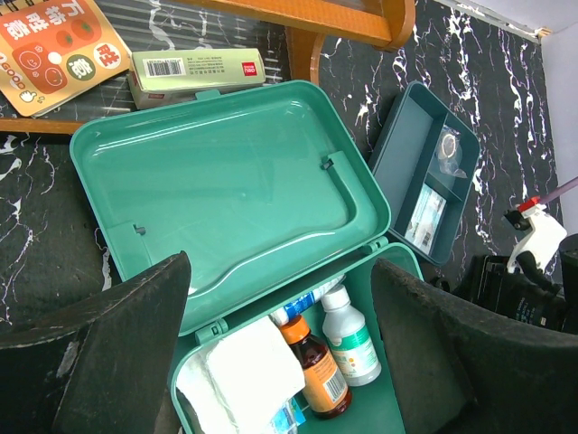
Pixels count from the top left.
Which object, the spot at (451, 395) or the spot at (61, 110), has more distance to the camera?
The spot at (61, 110)
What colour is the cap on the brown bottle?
The cap on the brown bottle is orange.
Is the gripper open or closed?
The gripper is open.
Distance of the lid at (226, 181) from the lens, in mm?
282 mm
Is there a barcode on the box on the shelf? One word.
Yes
